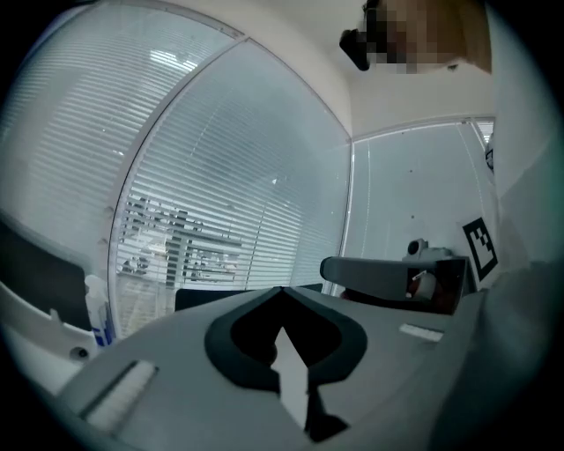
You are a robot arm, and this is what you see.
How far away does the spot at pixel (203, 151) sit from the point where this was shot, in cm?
roughly 36.5 cm
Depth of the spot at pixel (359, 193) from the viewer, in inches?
roughly 38.8 in
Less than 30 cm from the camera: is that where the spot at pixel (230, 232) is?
nope
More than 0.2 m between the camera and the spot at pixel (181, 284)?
yep
